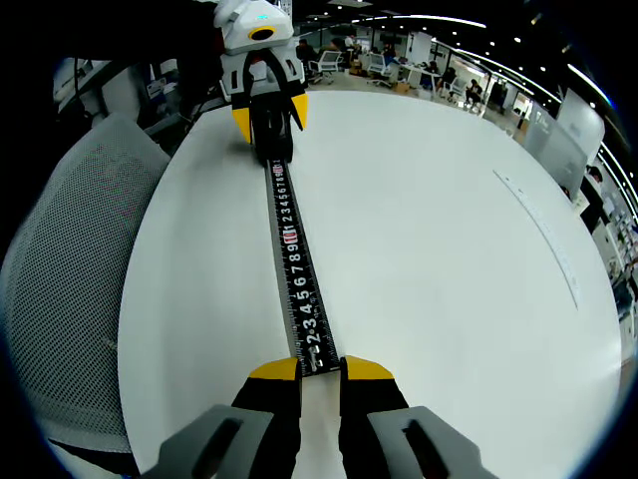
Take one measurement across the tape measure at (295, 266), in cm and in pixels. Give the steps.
Actual size ≈ 2.6 cm
Edge pixels: (277, 271), (311, 262)
Size in pixels = √((311 − 277)² + (271 − 262)²) = 35 px
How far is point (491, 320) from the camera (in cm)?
13.7
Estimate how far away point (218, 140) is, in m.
0.288
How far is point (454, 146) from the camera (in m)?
0.300
